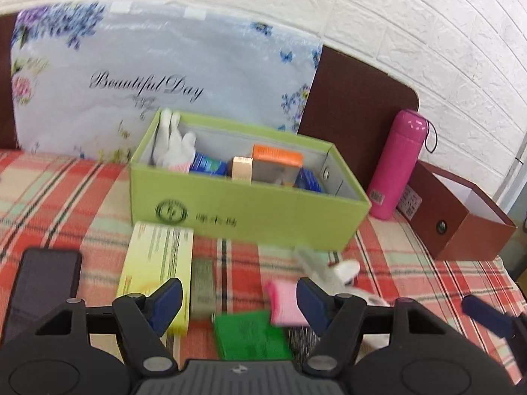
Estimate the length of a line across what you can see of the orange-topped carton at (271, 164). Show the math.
Actual size ≈ 6.2 cm
Edge pixels: (252, 161), (299, 169)
Size in pixels = √((299 − 252)² + (169 − 161)²) = 48 px
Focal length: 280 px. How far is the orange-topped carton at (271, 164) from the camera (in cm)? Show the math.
Depth = focal length × actual size ÷ size in pixels = 280 × 6.2 ÷ 48 = 36.2 cm
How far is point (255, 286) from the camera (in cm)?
29.6
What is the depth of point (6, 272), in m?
0.213
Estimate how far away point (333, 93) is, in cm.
38.6
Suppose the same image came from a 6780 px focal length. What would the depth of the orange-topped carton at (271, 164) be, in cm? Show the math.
Depth = focal length × actual size ÷ size in pixels = 6780 × 6.2 ÷ 48 = 875.8 cm
